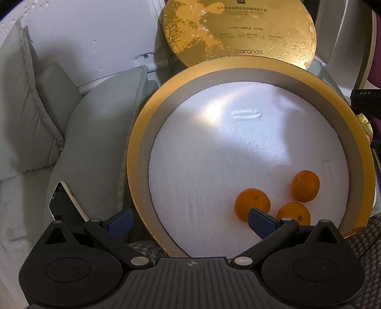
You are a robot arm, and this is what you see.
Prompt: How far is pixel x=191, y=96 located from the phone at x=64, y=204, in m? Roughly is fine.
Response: ~0.33 meters

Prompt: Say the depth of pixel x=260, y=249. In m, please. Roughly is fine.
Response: ~0.07 meters

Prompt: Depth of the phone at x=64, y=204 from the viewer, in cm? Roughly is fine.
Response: ~27 centimeters

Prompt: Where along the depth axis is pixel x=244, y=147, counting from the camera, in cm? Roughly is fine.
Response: ~26 centimeters

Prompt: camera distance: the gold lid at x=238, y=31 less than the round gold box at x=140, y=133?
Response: No

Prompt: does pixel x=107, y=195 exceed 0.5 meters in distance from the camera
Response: No

